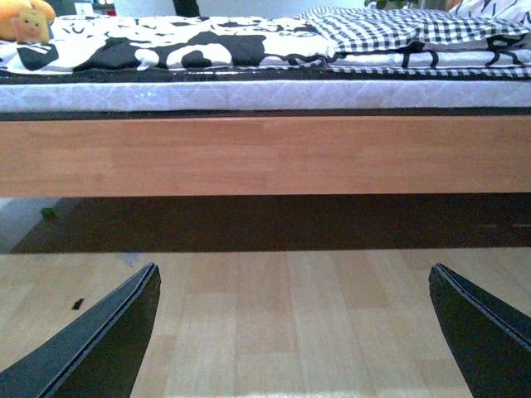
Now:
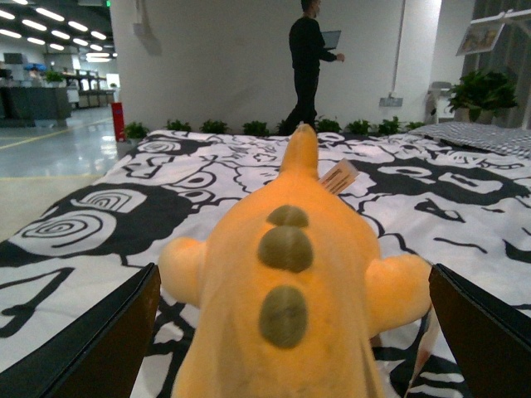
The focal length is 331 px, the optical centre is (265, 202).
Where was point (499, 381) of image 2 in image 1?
on the gripper
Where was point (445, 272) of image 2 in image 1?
on the gripper
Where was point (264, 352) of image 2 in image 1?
out of view
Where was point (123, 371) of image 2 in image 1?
on the gripper
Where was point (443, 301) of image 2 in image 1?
on the gripper
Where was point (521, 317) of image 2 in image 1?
on the gripper
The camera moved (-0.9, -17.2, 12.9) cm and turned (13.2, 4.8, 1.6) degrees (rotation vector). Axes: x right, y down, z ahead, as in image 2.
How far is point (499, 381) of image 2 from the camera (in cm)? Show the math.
In image 1: it moves with the camera, so can't triangulate
Depth ≈ 7.5 cm
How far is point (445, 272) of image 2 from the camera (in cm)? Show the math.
In image 1: it moves with the camera, so can't triangulate
Depth ≈ 9.4 cm
